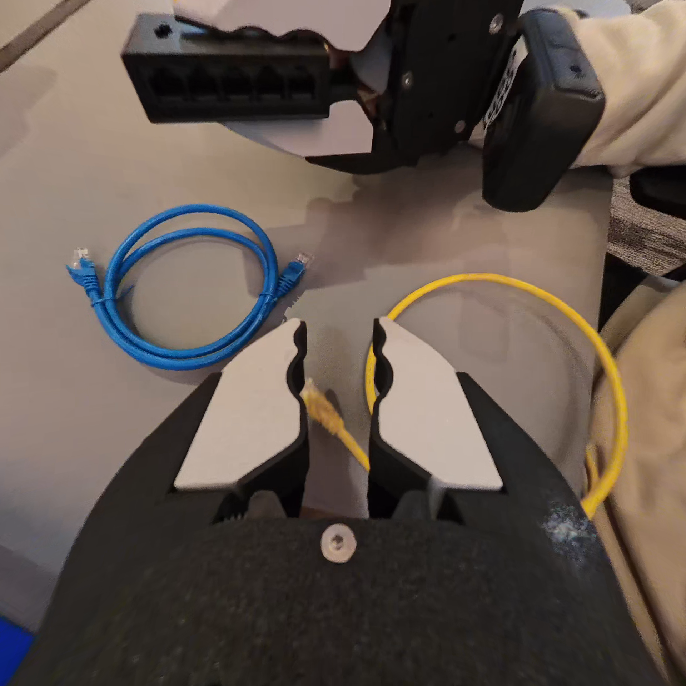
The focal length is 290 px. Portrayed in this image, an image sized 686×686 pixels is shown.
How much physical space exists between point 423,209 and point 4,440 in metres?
0.336

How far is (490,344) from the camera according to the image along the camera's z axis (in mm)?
214

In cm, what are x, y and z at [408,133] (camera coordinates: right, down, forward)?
(3.8, -12.1, 16.6)

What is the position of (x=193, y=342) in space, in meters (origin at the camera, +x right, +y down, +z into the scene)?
(-0.106, -0.001, 0.203)

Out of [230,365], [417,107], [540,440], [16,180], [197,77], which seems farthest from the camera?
[16,180]

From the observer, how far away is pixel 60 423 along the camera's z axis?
0.181 m

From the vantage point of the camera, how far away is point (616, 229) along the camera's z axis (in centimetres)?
114.4

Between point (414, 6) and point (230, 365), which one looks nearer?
point (230, 365)

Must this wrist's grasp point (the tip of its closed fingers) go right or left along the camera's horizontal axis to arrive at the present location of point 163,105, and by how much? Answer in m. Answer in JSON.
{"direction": "left", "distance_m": 0.077}

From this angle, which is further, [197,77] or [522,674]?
[197,77]

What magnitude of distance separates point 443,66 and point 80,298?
10.60 inches

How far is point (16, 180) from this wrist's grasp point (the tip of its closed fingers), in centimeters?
30.9

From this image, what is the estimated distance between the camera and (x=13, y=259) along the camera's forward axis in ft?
0.705

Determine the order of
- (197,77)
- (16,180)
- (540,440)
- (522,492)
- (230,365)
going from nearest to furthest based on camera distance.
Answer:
(522,492), (230,365), (197,77), (540,440), (16,180)

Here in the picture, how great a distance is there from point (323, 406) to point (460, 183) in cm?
23.2

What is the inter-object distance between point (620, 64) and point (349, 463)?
328 mm

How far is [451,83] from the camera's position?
0.486 ft

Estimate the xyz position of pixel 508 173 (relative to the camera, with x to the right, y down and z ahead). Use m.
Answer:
(0.065, -0.067, 0.113)

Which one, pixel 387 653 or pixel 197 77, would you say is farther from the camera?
pixel 197 77

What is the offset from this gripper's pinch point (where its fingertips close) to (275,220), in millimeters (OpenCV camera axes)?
(-54, -91, 95)

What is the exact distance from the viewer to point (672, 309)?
266 millimetres

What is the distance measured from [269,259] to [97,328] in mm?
130

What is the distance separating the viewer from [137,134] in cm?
25.9

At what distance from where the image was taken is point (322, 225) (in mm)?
240

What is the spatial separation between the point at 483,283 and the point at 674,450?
18.6cm

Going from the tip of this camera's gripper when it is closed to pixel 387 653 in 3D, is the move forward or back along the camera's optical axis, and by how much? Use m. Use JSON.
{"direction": "back", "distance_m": 0.105}

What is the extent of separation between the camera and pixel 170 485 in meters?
0.062
